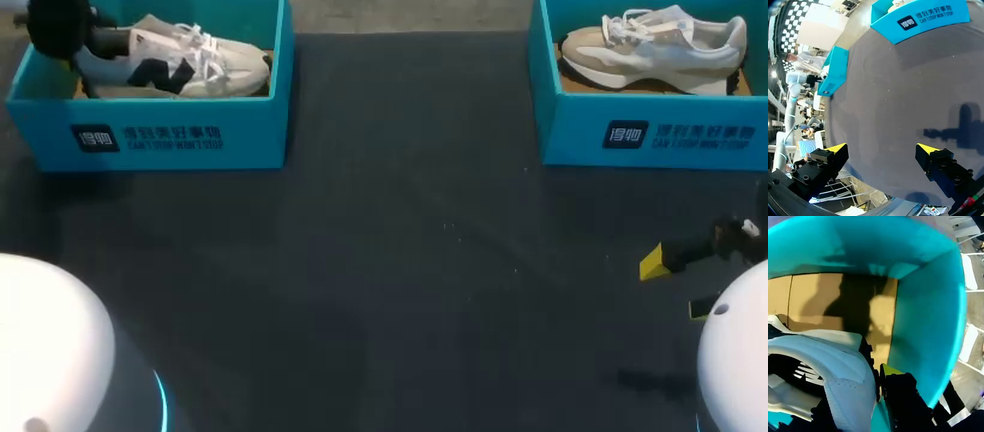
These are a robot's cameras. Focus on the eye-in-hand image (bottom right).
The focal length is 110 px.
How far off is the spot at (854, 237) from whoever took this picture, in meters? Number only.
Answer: 0.068
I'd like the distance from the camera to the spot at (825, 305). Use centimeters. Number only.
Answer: 16.5
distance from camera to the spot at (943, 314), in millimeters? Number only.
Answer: 76
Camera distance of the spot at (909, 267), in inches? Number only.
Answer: 4.8
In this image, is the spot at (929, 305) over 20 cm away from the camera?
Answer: no
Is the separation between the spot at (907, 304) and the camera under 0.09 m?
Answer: no
